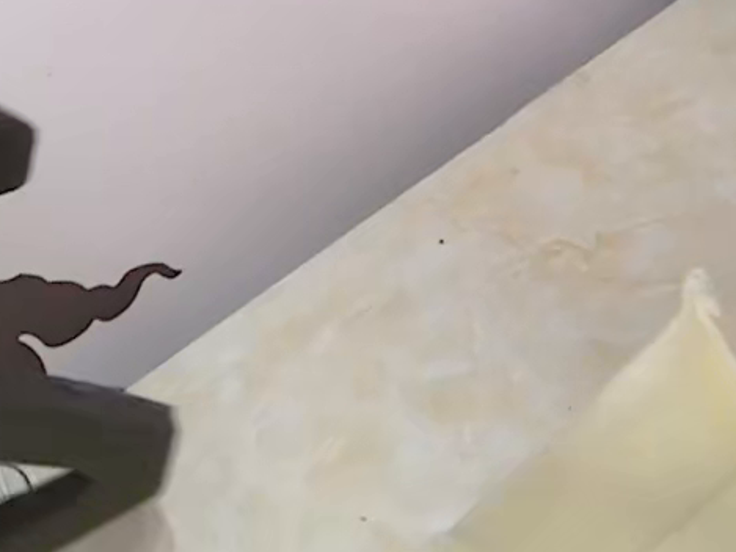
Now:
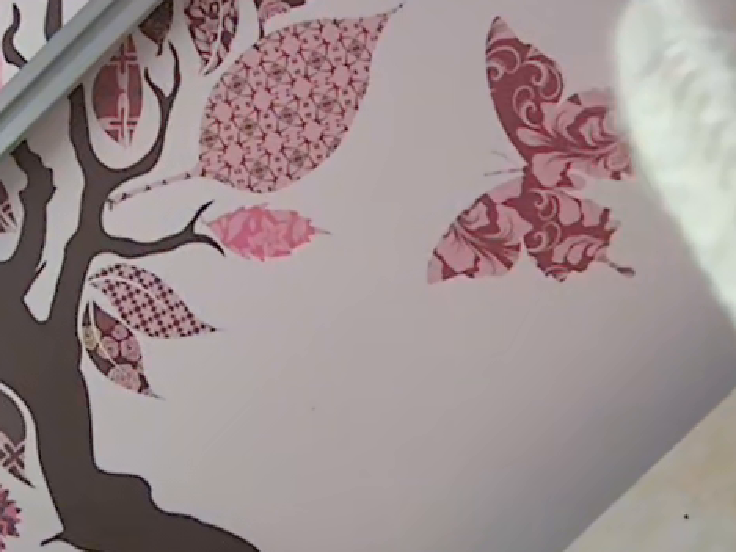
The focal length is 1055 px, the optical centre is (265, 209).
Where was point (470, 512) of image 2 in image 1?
[210, 210]
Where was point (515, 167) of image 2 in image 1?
out of view
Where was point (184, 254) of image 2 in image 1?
out of view
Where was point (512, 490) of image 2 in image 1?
[260, 196]
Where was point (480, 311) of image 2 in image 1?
out of view
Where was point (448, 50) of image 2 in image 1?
out of view
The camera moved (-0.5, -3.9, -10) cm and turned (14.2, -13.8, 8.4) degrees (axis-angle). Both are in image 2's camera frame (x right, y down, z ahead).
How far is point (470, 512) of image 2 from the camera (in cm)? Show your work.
In image 1: (210, 210)
Lens distortion: small, but non-square pixels can throw off triangulation
Depth by eye ≈ 74.4 cm
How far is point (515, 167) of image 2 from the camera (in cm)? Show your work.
In image 1: out of view, so can't triangulate
Depth by eye ≈ 73.1 cm
